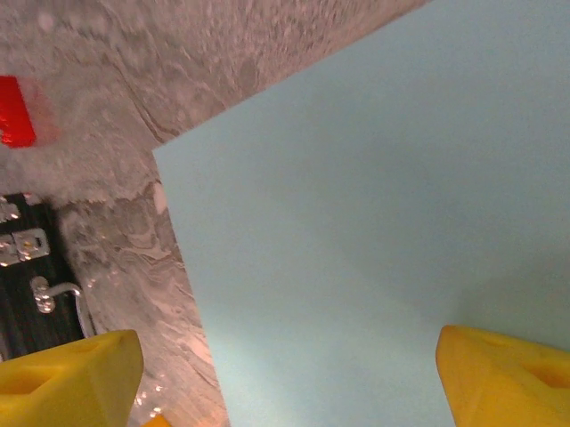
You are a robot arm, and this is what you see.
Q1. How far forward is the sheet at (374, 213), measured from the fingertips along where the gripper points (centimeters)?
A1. 2.7

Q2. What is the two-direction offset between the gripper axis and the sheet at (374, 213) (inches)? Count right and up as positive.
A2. [+1.0, +1.0]

